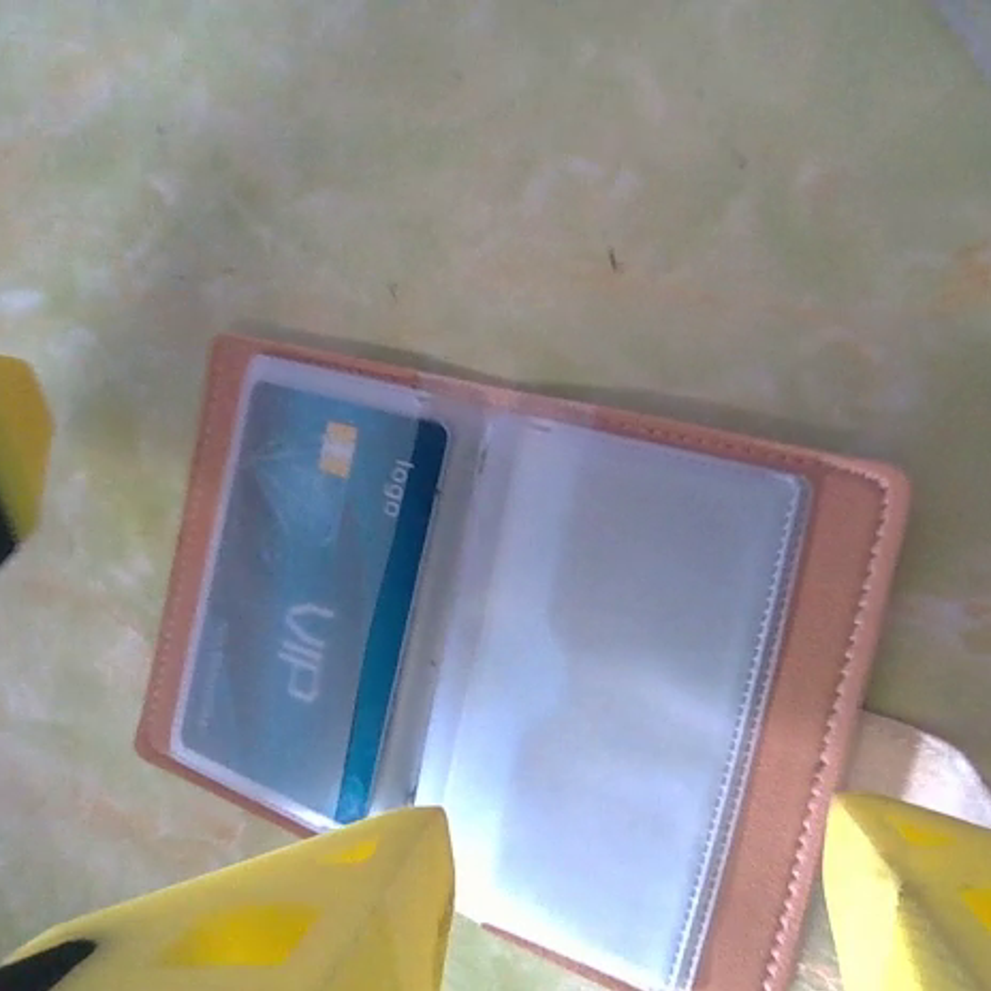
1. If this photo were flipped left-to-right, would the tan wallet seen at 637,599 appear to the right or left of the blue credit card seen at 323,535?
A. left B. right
A
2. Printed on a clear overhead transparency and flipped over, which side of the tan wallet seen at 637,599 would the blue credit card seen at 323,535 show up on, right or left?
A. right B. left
A
